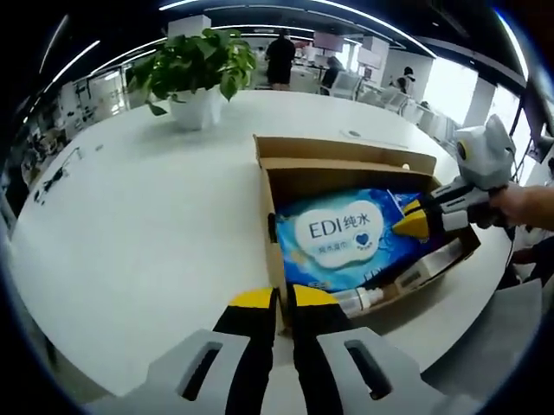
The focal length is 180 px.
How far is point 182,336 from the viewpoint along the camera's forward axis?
0.14 meters

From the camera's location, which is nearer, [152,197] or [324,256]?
[324,256]

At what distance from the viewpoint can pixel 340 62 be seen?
209.8 centimetres

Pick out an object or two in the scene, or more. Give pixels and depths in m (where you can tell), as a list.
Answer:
- soft blue plastic wipes pack (355, 238): 0.198 m
- potted plant (198, 79): 0.322 m
- white round tabletop (146, 225): 0.225 m
- small clear bottle (358, 300)

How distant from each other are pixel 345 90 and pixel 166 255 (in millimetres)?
2915

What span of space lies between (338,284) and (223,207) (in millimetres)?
191

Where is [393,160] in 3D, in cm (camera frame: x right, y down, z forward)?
(24.6, -10.3, 34.9)

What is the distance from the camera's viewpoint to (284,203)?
0.23 metres

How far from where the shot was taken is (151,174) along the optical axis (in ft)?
1.01

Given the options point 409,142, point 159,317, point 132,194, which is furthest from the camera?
point 409,142

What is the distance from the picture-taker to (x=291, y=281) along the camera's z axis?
16.6 centimetres

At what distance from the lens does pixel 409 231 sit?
18.1 centimetres

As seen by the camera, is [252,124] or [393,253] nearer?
[393,253]

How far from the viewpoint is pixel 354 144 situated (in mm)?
358

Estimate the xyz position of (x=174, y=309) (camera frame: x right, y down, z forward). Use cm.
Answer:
(-12.3, 11.7, 15.4)

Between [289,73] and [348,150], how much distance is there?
263.1 centimetres

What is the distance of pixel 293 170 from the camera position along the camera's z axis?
0.20 m

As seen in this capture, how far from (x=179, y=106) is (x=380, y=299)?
0.59 metres
